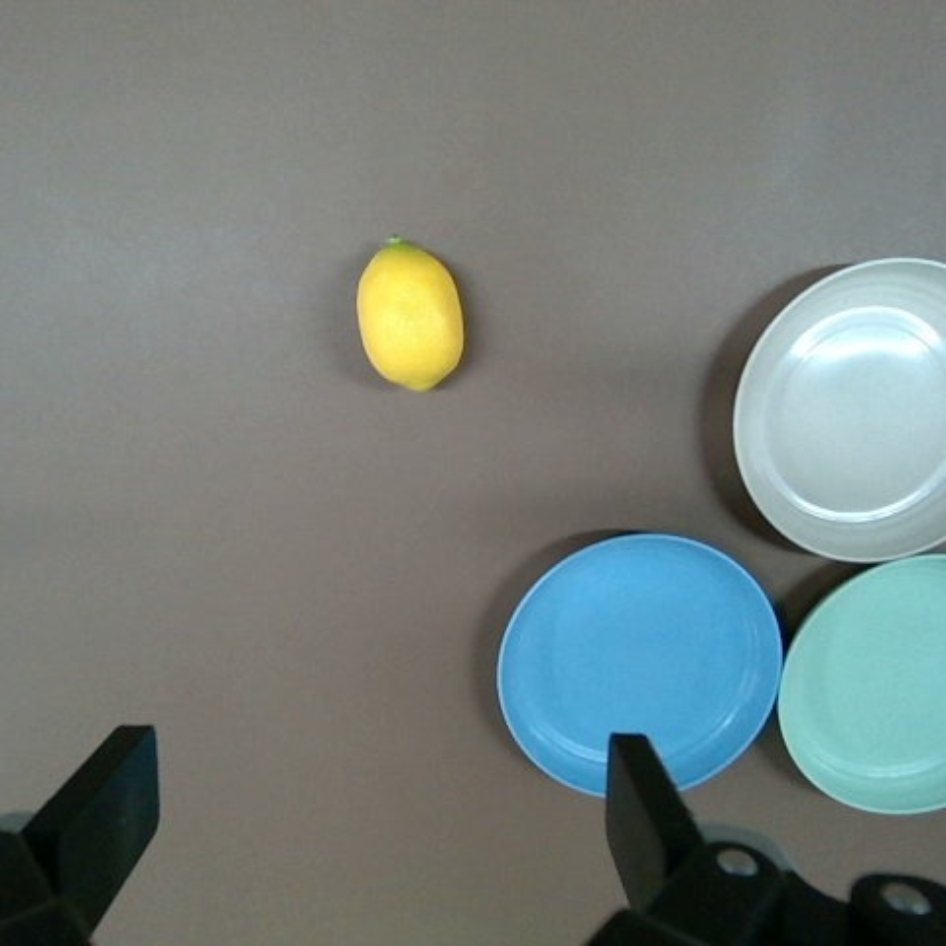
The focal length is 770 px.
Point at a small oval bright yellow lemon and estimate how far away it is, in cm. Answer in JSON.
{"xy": [406, 296], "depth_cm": 43.8}
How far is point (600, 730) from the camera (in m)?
0.549
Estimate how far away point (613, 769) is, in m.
0.145
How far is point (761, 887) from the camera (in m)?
0.100
